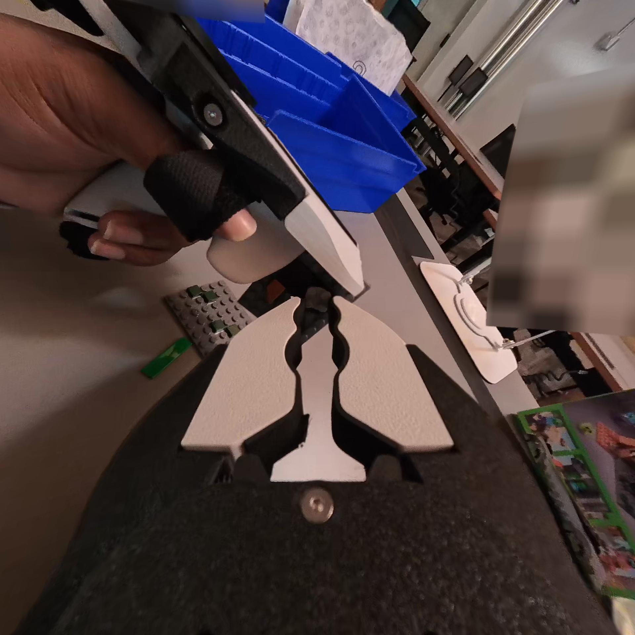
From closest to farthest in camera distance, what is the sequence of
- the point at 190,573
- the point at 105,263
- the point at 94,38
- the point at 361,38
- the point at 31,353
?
the point at 190,573 < the point at 31,353 < the point at 105,263 < the point at 94,38 < the point at 361,38

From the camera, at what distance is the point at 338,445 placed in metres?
0.077

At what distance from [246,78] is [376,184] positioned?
22.1 cm

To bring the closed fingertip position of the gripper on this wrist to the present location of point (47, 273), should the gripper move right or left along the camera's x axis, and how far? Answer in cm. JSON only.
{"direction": "left", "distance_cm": 16.0}

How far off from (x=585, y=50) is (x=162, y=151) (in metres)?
5.462

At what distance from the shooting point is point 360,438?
6.8 centimetres

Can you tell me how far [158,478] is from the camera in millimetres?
57

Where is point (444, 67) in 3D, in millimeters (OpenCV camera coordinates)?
(1873, -3685, 3934)

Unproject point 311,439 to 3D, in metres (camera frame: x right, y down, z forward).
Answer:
(-0.005, 0.091, 0.199)

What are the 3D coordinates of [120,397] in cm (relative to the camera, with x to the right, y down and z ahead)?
(-11.0, 4.5, 14.8)

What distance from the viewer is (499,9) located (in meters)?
3.500

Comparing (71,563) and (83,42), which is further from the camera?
(83,42)

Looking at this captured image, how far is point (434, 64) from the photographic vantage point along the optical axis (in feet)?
12.866

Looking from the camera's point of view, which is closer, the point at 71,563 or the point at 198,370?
the point at 71,563

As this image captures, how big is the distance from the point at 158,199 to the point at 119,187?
4.3 cm

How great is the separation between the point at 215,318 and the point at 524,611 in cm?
19.9

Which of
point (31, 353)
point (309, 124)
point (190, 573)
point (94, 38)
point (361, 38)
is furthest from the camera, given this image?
point (361, 38)

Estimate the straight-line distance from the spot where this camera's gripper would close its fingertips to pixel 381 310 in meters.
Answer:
0.207

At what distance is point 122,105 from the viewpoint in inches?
3.44

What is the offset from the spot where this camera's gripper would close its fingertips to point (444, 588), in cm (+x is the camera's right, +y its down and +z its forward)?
(1.9, 4.9, -10.4)

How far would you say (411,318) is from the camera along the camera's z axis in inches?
14.33

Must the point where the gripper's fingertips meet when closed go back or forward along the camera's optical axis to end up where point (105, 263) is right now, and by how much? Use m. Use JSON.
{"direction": "forward", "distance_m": 0.034}

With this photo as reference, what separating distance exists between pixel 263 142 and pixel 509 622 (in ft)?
0.388

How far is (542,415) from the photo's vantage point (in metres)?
0.361

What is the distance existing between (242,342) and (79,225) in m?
0.110

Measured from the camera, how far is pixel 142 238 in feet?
0.402

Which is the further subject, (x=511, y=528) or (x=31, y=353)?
(x=31, y=353)
